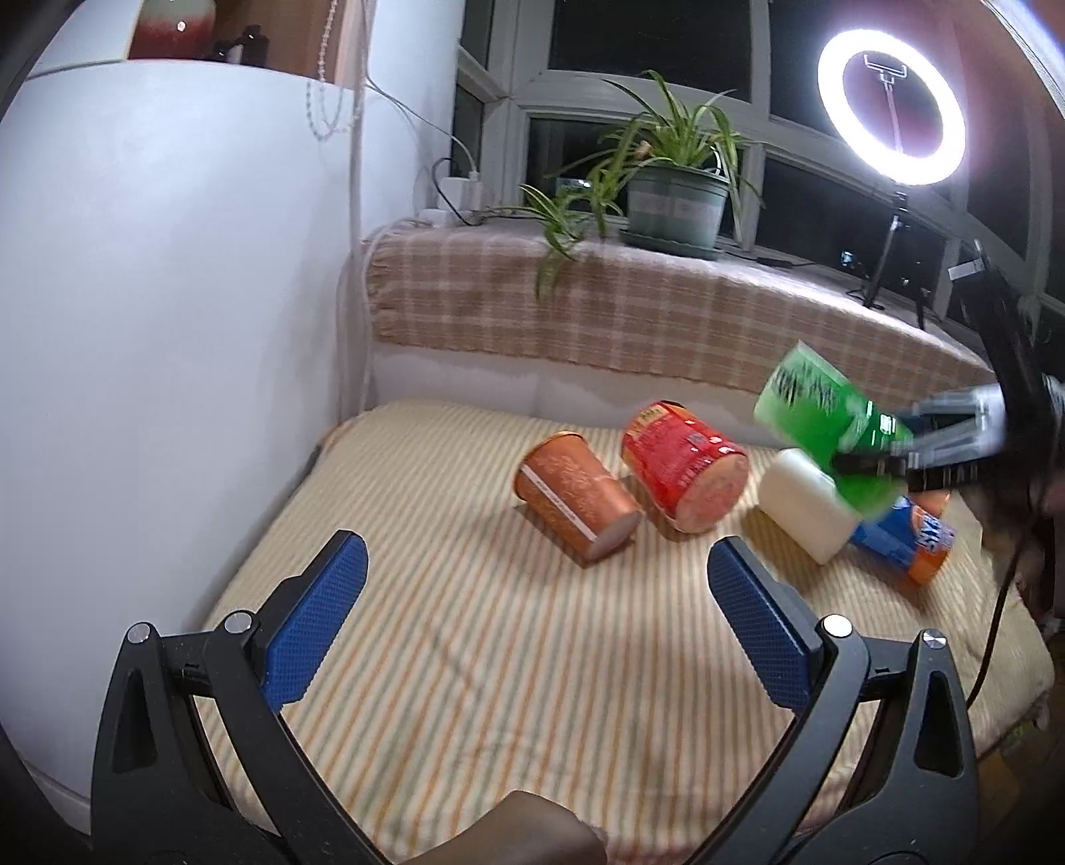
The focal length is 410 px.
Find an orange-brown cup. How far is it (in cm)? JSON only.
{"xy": [576, 493], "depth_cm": 29.0}
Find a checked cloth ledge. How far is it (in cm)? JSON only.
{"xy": [633, 313], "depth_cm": 42.9}
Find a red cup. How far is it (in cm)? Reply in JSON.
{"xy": [683, 463], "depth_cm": 30.0}
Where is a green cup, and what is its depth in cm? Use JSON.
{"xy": [819, 416], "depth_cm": 21.3}
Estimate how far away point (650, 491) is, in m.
0.33
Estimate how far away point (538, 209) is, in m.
0.39
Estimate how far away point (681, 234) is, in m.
0.47
